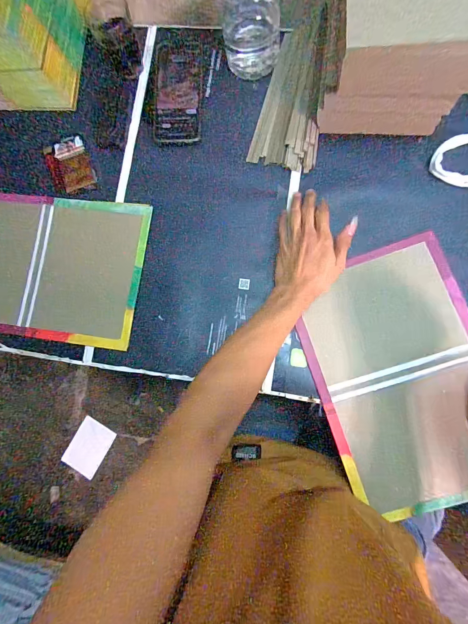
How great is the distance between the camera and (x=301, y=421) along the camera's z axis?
0.444 metres

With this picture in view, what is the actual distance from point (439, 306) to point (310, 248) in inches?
7.98

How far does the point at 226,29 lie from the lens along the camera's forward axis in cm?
49.5

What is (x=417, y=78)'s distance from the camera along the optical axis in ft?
1.416

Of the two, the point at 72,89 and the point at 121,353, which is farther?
the point at 72,89

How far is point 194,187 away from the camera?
51.2cm

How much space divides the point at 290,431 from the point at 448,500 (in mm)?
221

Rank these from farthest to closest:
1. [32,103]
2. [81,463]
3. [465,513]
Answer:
[81,463] → [32,103] → [465,513]

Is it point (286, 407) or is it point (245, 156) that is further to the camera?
point (245, 156)

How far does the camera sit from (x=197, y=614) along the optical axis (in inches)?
12.80

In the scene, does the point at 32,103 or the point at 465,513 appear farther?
the point at 32,103

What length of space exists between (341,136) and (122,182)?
0.368 m

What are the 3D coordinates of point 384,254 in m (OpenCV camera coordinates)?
(0.227, -0.087, 0.465)

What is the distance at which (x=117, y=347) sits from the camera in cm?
47.2

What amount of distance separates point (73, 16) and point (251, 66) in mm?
324

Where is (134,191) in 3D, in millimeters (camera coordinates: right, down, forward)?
(-166, -201, 515)

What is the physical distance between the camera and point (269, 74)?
516 mm

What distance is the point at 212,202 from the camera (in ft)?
1.669

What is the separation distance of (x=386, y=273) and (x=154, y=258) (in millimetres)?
358

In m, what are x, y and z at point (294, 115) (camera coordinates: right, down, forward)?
(0.095, -0.311, 0.488)

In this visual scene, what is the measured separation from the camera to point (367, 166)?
48.7 centimetres

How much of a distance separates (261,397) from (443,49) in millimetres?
524

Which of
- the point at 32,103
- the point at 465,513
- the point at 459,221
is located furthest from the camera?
the point at 32,103
